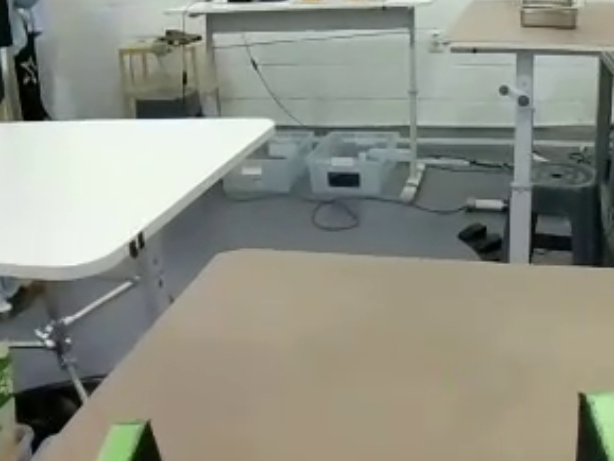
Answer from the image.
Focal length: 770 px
Q: Which object, the spot at <256, 43> or the spot at <377, 402>, has more distance to the camera?
A: spot at <256, 43>
Q: The spot at <513, 115> and the spot at <504, 18>: which one is nearer to the camera?
A: spot at <504, 18>
Q: Depth reading at the spot at <162, 134> in metres?
A: 1.20
Q: Can you see whether the spot at <290, 47> or the spot at <168, 396> is farther from the camera?
A: spot at <290, 47>
Q: What's the length of the vector from the spot at <168, 396> to the spot at <377, 402> in metres?
A: 0.15
